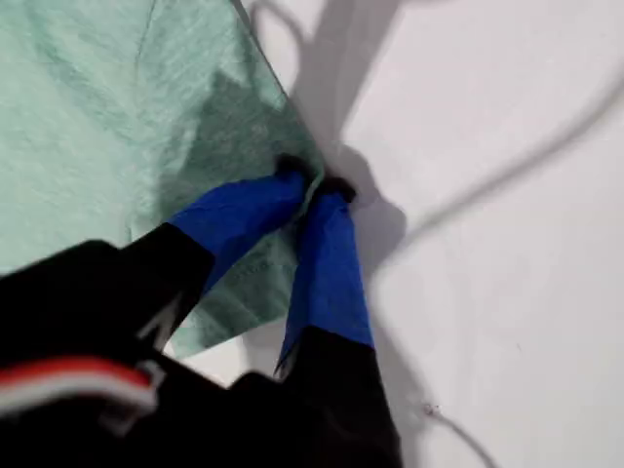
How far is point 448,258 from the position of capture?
210 millimetres

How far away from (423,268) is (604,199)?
74 mm

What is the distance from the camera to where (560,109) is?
0.174 meters

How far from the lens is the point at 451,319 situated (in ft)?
0.728

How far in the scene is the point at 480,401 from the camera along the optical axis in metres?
0.236

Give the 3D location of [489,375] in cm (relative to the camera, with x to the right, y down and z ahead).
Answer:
(8.6, 6.7, 22.8)

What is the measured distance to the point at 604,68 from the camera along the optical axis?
16.6 centimetres

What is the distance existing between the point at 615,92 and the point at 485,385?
0.458 ft

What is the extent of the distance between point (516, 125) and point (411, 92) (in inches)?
1.61

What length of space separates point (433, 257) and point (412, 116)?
0.063 metres

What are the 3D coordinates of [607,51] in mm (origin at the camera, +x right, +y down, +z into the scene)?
(101, -62, 163)

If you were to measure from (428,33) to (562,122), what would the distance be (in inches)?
2.30

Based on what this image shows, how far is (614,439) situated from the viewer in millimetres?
222

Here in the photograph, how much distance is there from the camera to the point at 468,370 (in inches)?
9.08

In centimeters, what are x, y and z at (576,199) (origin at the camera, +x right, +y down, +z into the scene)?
(10.3, -1.3, 18.5)

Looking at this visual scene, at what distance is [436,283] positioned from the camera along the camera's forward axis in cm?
21.7

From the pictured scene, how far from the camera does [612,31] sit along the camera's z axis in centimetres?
16.1
